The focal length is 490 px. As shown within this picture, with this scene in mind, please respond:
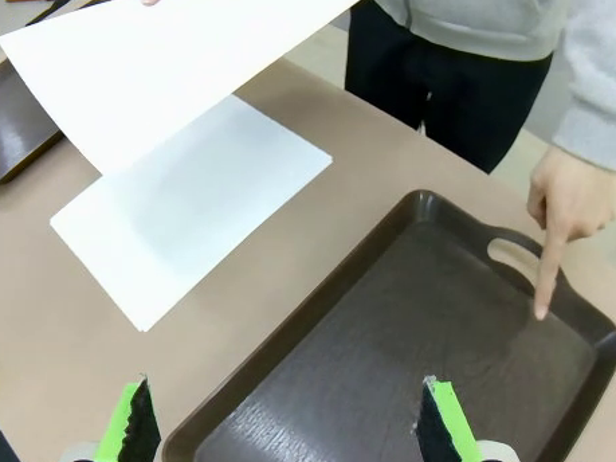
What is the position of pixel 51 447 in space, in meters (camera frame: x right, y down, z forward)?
(-0.259, 0.219, 0.409)

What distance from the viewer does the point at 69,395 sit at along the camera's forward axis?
1.441ft

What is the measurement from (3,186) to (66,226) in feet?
0.500

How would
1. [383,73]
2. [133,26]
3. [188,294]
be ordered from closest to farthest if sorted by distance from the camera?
[133,26], [188,294], [383,73]

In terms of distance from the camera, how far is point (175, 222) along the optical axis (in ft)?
1.779

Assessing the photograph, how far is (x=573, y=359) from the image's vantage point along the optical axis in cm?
43.0

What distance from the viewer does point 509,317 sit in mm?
459

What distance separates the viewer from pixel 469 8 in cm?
53.7

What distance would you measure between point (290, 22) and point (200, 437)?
377 millimetres

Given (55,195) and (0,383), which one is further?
(55,195)

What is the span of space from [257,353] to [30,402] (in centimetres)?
25.8

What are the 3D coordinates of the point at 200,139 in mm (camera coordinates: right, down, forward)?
(-137, -119, 608)

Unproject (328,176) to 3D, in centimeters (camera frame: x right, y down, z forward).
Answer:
(2.4, -6.4, 56.6)

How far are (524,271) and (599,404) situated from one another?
16.4 centimetres

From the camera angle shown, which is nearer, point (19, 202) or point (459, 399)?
point (459, 399)

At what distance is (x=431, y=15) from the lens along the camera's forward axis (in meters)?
0.592

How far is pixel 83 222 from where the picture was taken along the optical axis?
551 millimetres

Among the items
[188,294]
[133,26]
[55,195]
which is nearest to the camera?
[133,26]

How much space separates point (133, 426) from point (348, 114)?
21.71 inches

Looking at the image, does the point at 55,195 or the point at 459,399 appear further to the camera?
the point at 55,195

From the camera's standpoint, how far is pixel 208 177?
574 millimetres

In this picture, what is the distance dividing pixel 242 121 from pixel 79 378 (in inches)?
14.69

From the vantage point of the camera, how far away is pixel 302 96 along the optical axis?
63.9cm
